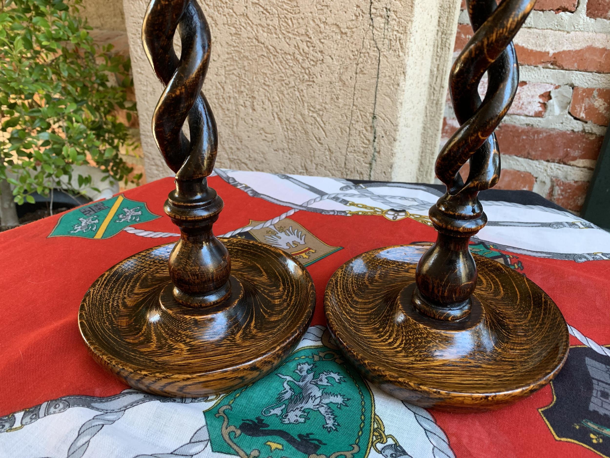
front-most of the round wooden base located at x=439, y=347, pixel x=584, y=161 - The round wooden base located at x=439, y=347.
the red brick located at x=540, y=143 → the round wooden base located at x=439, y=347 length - 41.6 centimeters.
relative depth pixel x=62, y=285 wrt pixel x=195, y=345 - 5.8 centimeters.
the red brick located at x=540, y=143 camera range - 65.5 centimeters.
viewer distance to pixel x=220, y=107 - 65.3 centimeters.
